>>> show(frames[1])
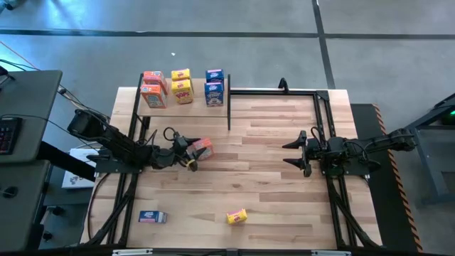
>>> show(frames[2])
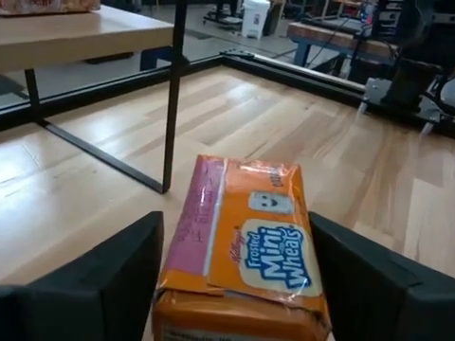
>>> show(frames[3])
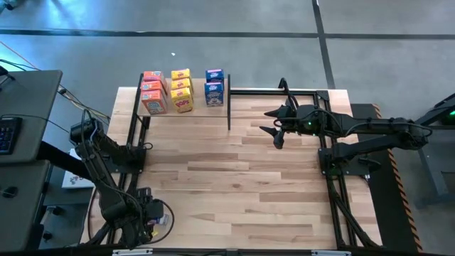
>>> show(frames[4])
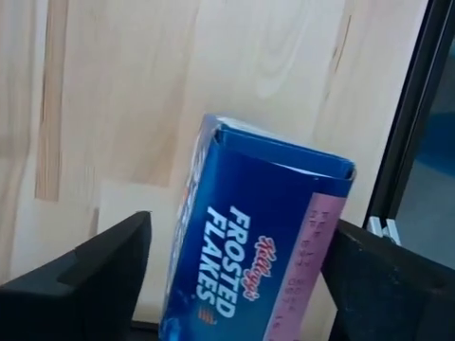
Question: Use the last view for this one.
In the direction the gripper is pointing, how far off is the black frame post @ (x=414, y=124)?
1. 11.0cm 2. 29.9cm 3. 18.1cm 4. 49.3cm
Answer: 1. 11.0cm

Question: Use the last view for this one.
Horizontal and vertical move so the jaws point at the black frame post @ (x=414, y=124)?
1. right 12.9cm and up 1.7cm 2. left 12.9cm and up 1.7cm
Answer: 1. right 12.9cm and up 1.7cm

